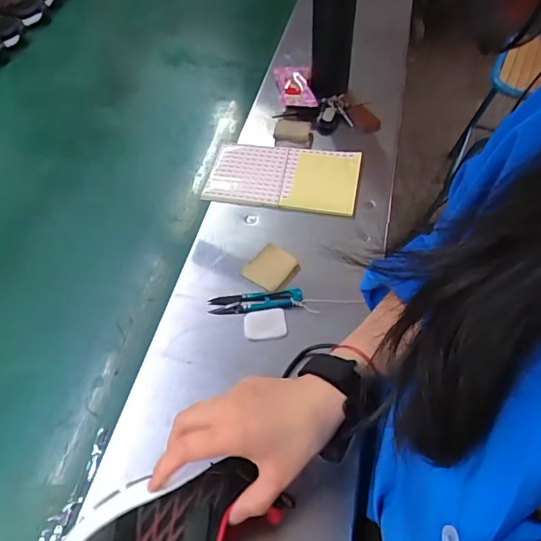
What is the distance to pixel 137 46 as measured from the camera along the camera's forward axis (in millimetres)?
978

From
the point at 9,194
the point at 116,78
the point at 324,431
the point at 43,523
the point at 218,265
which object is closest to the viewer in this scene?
the point at 324,431

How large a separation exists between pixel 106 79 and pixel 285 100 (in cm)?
38.6

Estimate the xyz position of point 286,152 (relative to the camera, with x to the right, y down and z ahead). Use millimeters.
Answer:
(24, -174, 691)

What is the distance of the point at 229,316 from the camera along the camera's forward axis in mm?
540

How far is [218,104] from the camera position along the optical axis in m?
0.849

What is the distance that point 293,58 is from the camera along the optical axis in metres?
0.847

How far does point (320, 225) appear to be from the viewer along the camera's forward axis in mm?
616

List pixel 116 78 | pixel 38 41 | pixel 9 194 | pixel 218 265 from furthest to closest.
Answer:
pixel 38 41 > pixel 116 78 > pixel 9 194 > pixel 218 265

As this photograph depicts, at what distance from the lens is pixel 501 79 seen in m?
1.118

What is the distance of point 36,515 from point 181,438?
0.677 ft

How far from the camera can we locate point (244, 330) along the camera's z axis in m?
0.528

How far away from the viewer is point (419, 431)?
249 mm

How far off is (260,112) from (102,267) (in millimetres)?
353

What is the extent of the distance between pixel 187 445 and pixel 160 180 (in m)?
0.469

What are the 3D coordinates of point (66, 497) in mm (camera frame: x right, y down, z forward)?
(-199, 221, 458)

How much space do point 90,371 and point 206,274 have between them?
171 mm

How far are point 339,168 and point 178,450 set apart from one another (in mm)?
461

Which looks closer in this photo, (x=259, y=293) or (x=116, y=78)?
(x=259, y=293)

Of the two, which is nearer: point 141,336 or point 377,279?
point 377,279

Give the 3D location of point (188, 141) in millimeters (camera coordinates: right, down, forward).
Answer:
(-135, -211, 773)

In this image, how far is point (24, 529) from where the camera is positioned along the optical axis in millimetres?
440

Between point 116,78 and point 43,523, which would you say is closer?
point 43,523
